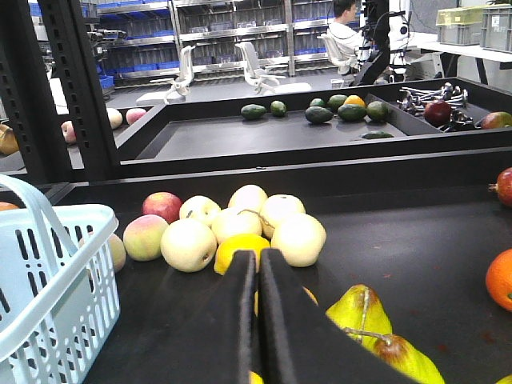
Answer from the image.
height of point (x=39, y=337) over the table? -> Approx. 121 millimetres.
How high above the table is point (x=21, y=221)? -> Approx. 146 millimetres.
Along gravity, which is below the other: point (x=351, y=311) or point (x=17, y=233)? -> Point (x=351, y=311).
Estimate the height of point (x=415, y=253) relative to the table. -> Approx. 0 millimetres.
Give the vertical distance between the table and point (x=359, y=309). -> Approx. 78 millimetres.
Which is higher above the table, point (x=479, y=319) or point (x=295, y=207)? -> Point (x=295, y=207).
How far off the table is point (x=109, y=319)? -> Approx. 33 millimetres.
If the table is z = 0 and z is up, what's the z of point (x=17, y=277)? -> Approx. 68 millimetres.
